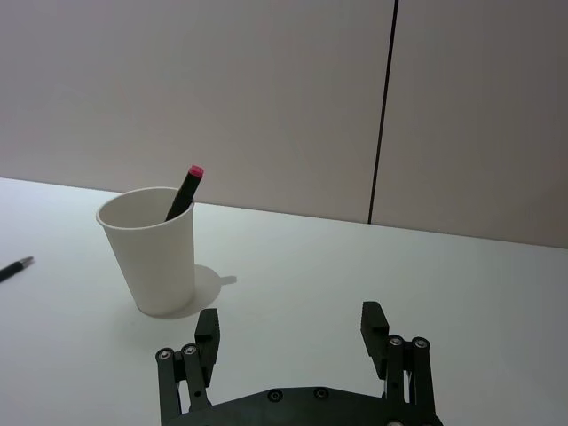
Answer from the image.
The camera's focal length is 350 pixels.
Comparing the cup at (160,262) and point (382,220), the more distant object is point (382,220).
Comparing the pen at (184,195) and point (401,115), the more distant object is point (401,115).
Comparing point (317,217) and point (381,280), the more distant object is point (317,217).
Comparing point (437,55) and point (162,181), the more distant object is point (162,181).
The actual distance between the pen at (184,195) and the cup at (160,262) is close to 0.06 m.
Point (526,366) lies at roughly 0.29 m from the camera.
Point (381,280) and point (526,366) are 0.15 m apart.
